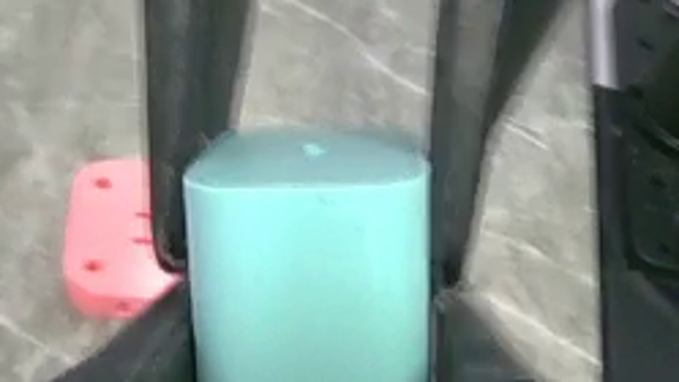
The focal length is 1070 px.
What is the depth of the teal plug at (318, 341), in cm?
11.5
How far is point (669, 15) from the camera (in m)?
0.594
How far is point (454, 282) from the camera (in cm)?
13.5
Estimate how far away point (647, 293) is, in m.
0.472
